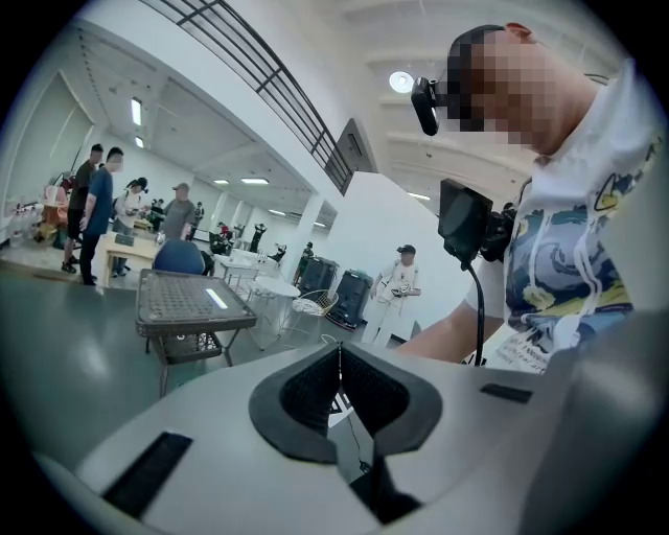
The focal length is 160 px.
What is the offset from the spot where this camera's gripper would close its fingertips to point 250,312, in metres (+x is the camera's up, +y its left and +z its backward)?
(-0.235, 0.539, -0.768)

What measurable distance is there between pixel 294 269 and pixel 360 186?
2727mm

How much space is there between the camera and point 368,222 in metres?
3.770

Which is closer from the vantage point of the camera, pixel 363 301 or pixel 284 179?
pixel 363 301

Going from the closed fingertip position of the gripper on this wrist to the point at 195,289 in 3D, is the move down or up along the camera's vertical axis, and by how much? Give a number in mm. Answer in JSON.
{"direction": "down", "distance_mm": 102}

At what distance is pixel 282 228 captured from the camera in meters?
7.261

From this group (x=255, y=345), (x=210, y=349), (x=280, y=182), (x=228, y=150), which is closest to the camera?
(x=210, y=349)

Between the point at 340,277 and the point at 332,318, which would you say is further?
the point at 340,277

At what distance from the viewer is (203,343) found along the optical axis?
0.844 meters

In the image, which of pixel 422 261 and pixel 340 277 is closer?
pixel 422 261

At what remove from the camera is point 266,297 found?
5.748 ft

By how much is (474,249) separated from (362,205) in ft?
12.926

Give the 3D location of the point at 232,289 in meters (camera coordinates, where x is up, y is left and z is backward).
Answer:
(-0.181, 0.787, -1.060)

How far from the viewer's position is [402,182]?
6.260 m

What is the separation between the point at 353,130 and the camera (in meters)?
4.551

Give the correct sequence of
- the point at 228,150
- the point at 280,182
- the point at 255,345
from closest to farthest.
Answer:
the point at 255,345
the point at 228,150
the point at 280,182

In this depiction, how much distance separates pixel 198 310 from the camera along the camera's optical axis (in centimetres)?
64.8

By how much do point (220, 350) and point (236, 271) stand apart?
1.809 meters

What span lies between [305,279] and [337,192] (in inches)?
94.91

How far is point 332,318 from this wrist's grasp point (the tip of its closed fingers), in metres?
3.269

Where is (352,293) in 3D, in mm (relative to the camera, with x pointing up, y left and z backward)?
(-540, -310, -3108)

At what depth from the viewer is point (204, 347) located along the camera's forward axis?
809mm

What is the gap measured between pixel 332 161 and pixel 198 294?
13.567 ft

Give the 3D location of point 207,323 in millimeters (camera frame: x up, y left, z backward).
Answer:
(-275, 620, -609)

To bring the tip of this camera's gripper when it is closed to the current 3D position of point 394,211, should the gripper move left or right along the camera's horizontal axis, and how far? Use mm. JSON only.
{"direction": "right", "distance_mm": 1358}

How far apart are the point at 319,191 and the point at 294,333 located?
2.948 metres

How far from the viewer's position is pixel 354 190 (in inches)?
156.60
